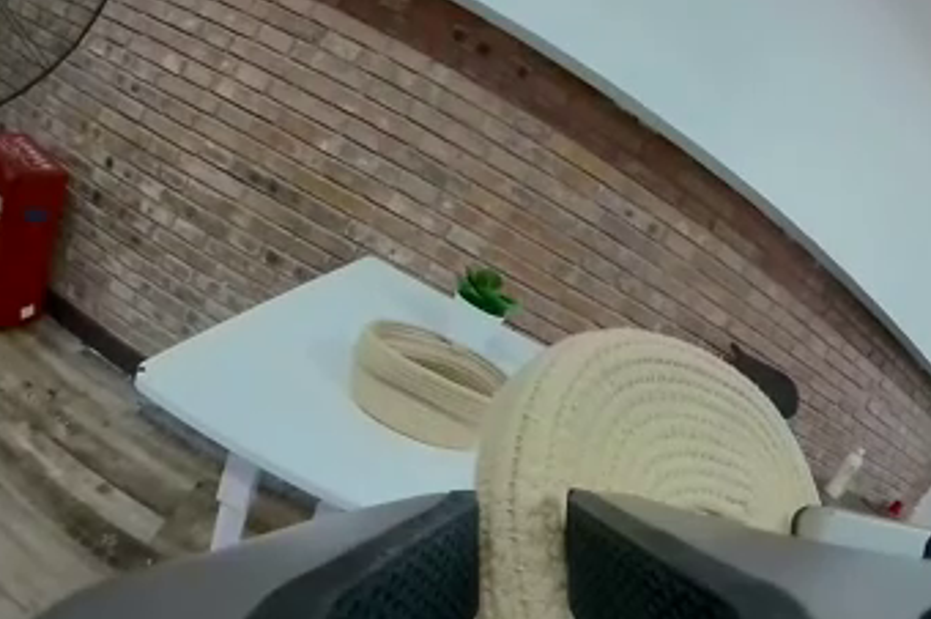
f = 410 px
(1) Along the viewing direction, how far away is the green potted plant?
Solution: Around 79.1 cm
